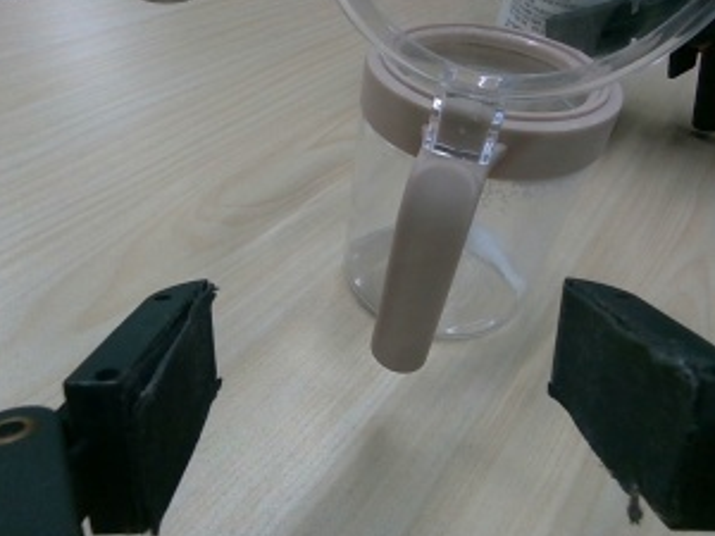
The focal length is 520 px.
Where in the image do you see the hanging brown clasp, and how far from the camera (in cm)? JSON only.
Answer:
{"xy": [425, 263], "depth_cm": 13.4}

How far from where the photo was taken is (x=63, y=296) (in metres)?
0.198

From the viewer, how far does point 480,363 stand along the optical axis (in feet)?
0.642

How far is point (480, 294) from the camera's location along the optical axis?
185 millimetres

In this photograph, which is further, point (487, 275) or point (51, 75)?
point (51, 75)

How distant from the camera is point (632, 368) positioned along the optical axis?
78mm

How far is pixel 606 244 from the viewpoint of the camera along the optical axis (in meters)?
0.256

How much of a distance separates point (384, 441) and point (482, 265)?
0.067 m

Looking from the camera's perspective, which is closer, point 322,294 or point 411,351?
point 411,351

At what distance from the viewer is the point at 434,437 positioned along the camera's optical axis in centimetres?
17.2

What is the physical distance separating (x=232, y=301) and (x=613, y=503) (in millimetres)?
150

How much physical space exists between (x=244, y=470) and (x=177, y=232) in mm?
117

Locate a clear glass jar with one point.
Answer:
(465, 239)

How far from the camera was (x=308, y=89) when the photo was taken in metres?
0.344

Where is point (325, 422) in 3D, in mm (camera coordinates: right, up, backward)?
(-11, -52, -172)

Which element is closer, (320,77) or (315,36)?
(320,77)

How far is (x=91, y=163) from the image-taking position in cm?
26.2

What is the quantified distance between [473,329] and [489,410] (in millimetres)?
32

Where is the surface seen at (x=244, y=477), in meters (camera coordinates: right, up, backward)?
(-0.035, -0.064, -0.156)
